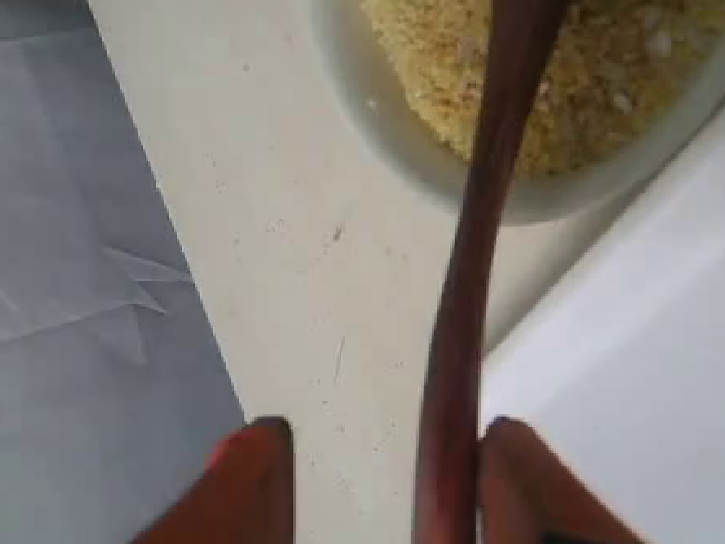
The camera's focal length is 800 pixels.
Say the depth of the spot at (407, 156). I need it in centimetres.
16.8 cm
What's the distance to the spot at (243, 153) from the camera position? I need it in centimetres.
36.1 cm
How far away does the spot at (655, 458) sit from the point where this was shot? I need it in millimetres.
192 mm
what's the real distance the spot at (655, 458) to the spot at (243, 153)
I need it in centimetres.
23.2 cm
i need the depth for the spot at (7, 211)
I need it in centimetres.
53.2 cm
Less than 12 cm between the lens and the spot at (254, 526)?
yes
